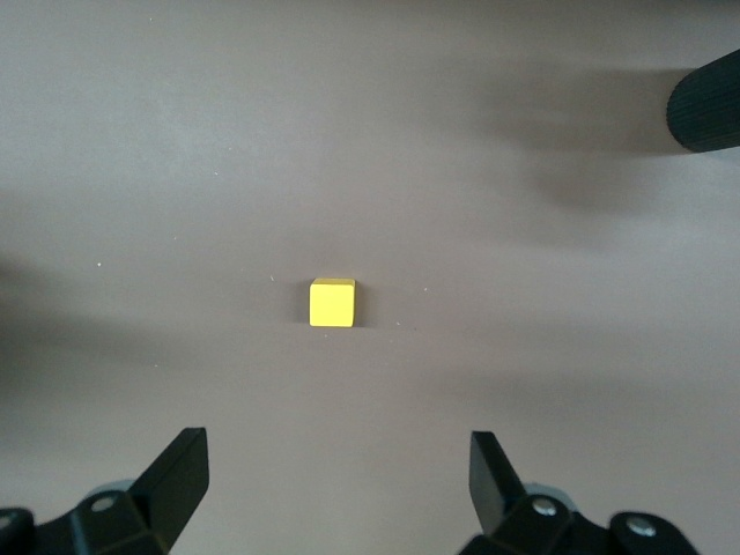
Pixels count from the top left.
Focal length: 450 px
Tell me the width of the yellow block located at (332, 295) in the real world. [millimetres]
Just about 51 mm.

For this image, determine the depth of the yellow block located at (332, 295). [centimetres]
The yellow block located at (332, 295) sits about 51.7 cm away.

